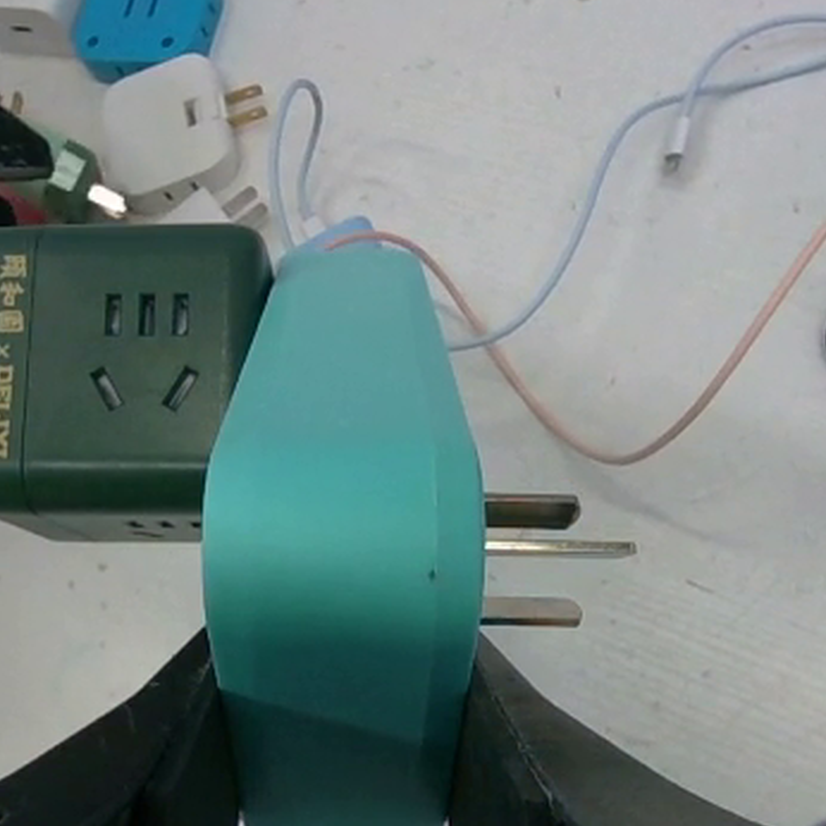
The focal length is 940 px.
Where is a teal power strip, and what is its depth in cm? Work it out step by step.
Pixel: (342, 516)
Endpoints: (208, 612), (478, 612)
Size in the image = 478 - 208 = 270 px
True size: about 3.0 cm
Depth = focal length * true size / size in the image = 940 * 3.0 / 270 = 10.4 cm
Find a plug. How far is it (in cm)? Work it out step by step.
Pixel: (173, 120)
Endpoints: (105, 162), (261, 95)
Size in the image = sqrt((261 - 105)^2 + (162 - 95)^2) = 170 px
True size: about 7.6 cm
Depth = focal length * true size / size in the image = 940 * 7.6 / 170 = 42.0 cm
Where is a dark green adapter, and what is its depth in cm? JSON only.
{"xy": [108, 335], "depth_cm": 17.2}
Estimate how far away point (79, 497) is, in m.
0.171
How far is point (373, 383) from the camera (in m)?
0.125
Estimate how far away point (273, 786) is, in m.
0.130
